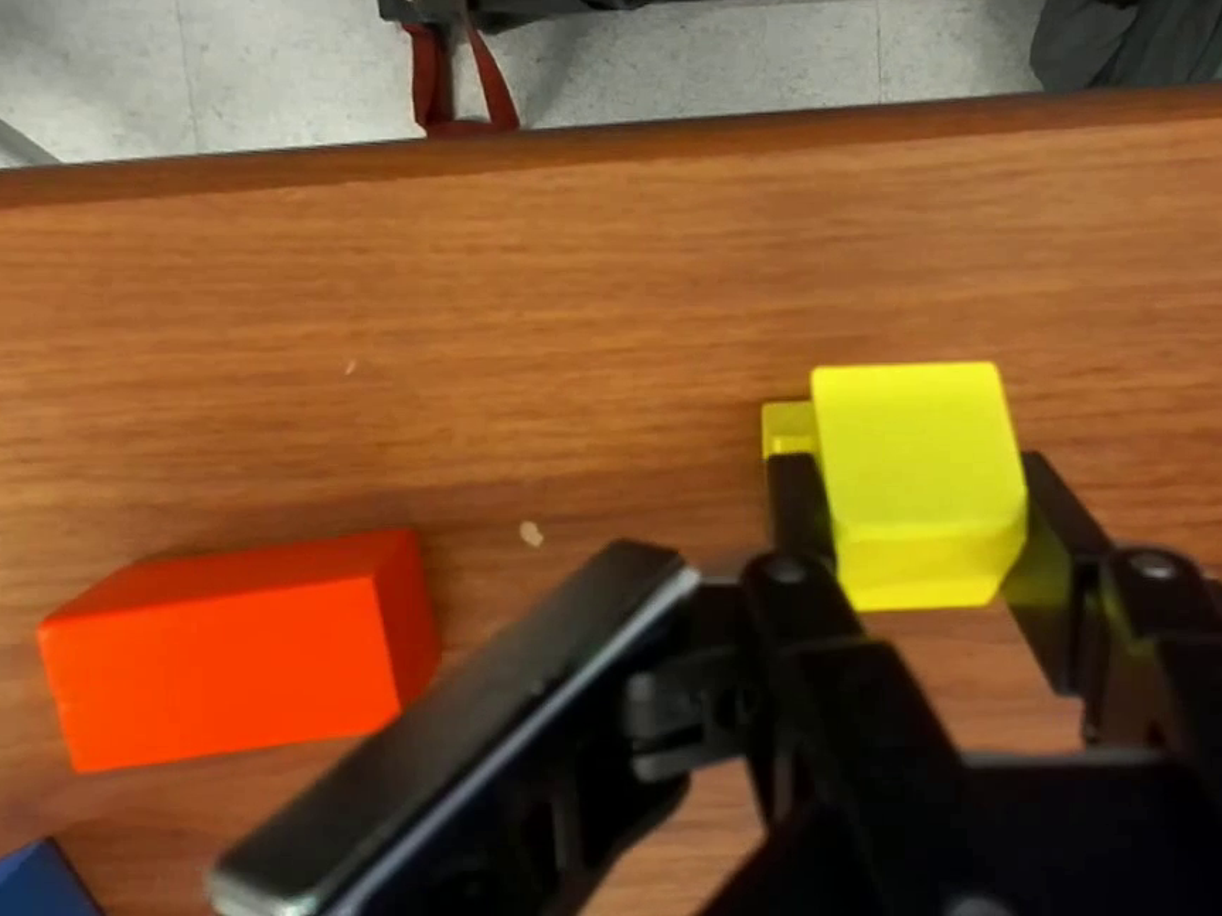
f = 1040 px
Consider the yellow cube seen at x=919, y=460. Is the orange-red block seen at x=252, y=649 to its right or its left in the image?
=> left
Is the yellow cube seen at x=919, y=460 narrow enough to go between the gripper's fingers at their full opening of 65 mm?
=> yes
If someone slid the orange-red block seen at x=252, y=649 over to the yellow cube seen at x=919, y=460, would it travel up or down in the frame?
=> up
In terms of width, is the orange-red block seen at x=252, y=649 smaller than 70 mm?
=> yes
